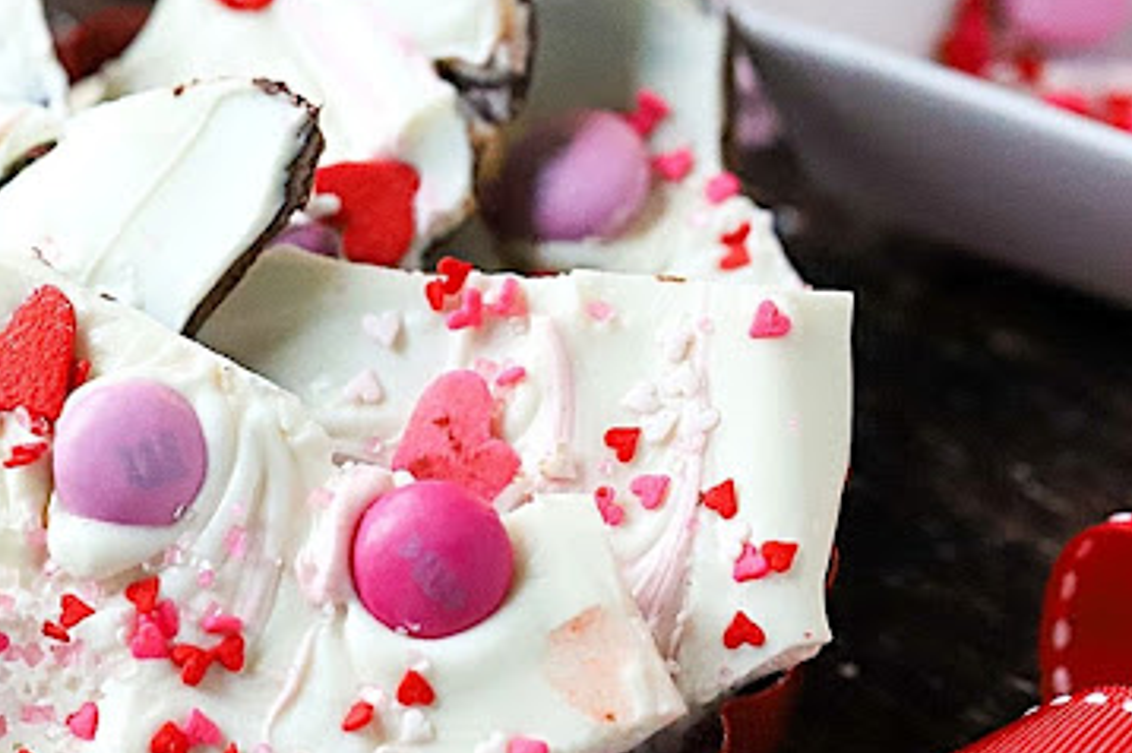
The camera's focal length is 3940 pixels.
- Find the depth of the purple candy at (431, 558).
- 0.33 m
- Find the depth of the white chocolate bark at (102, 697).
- 0.33 m
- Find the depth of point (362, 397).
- 0.35 m
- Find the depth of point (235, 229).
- 0.34 m
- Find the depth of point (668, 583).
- 0.33 m
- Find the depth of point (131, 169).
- 0.35 m
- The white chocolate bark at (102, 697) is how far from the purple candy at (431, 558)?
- 0.03 m
